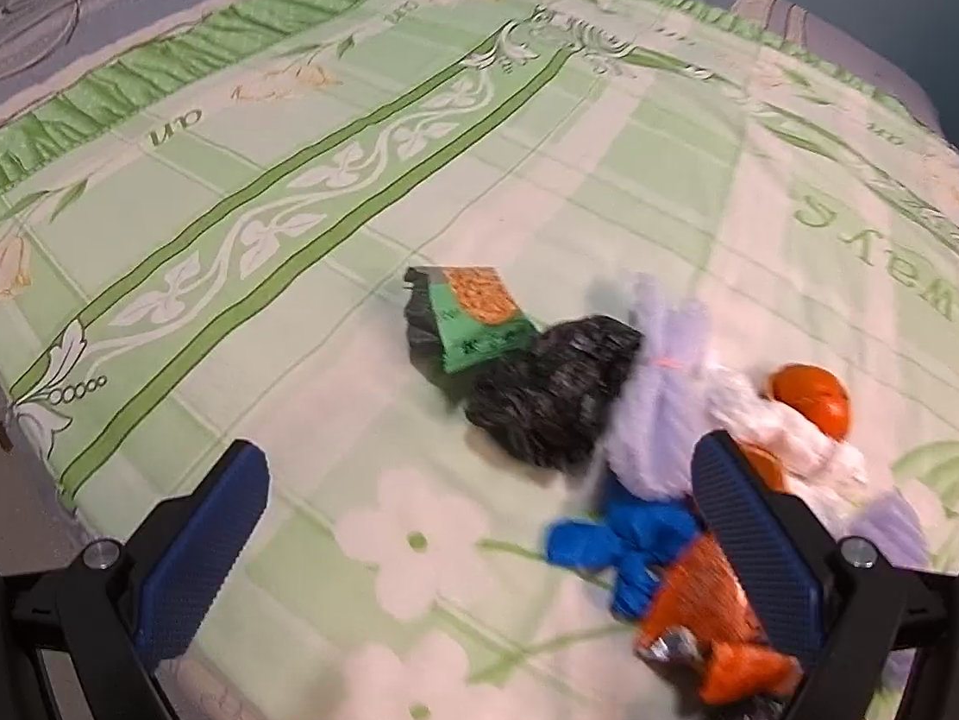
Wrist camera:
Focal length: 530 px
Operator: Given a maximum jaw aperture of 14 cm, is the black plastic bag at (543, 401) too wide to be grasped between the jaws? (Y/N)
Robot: N
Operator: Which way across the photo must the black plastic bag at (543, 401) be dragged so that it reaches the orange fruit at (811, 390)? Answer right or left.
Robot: Right
